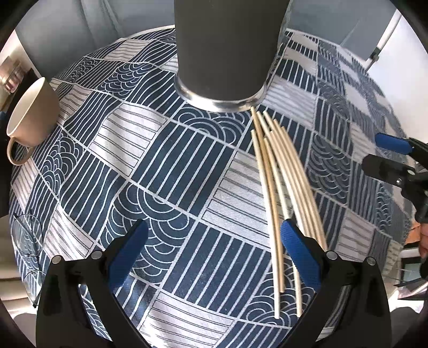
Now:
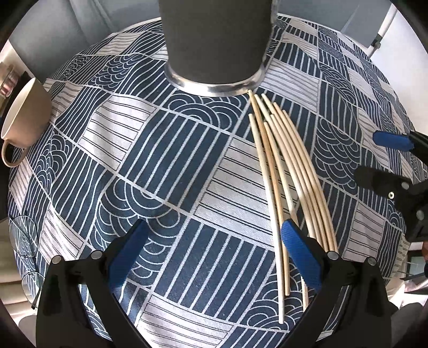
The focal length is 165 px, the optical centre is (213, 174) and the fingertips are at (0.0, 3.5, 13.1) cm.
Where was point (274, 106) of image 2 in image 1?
[274, 122]
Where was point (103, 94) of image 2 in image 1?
[114, 101]
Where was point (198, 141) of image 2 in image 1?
[206, 153]
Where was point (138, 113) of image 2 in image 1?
[150, 123]
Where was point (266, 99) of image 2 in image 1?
[266, 116]
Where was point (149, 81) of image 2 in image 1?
[160, 92]
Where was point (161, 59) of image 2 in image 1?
[170, 70]
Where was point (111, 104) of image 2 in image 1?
[122, 112]
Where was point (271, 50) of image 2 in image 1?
[274, 67]
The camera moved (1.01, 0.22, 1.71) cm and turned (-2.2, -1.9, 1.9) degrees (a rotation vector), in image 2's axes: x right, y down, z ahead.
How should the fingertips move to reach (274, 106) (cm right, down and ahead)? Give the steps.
Match in image 1: (274, 122)
Lens distortion: too large to triangulate
Depth ≈ 14.8 cm
Right of the camera ≈ 6.2 cm
Down from the camera ≈ -6.9 cm
Offset = (right, down, depth) − fingertips = (6.2, -6.9, 14.8) − (0.0, 3.5, 13.1) = (6.2, -10.4, 1.7) cm
If I closed now, would that point be between the fingertips? no
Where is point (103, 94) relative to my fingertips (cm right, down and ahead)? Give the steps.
Match in image 1: (114, 101)
Lens distortion: too large to triangulate
Depth ≈ 15.2 cm
Right of the camera ≈ -13.4 cm
Down from the camera ≈ -9.8 cm
Offset = (right, down, depth) − fingertips = (-13.4, -9.8, 15.2) − (0.0, 3.5, 13.1) = (-13.4, -13.3, 2.1) cm
If I closed now, would that point be between the fingertips? no
